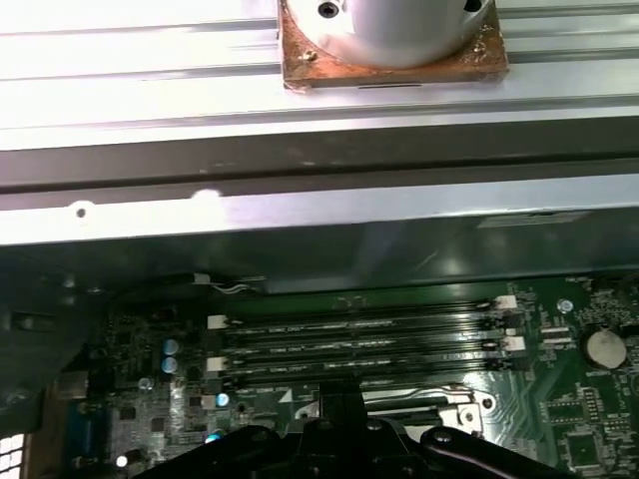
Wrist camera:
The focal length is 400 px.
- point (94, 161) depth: 7.4 centimetres
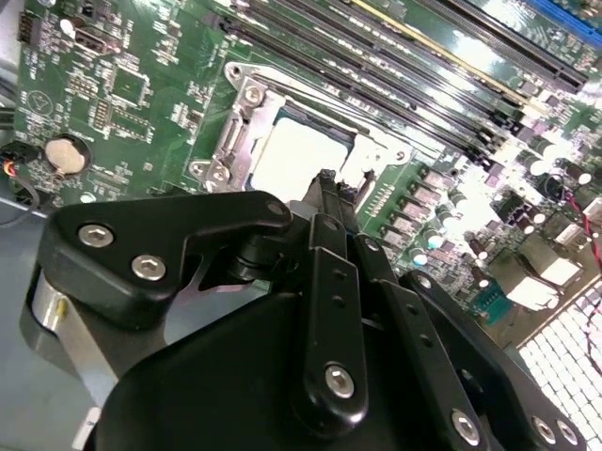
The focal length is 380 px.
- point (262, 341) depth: 7.2 centimetres
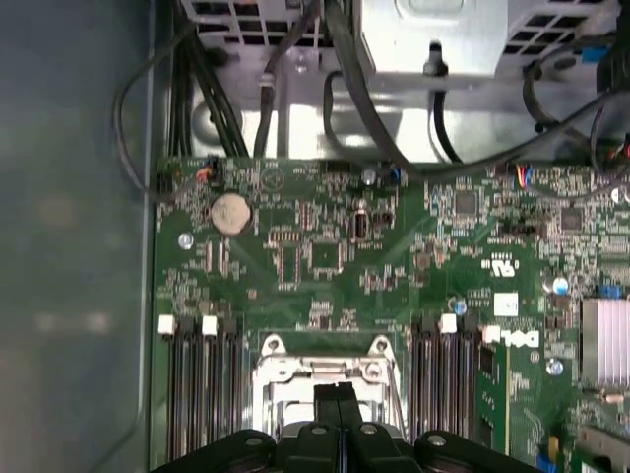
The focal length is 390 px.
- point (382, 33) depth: 12.5 centimetres
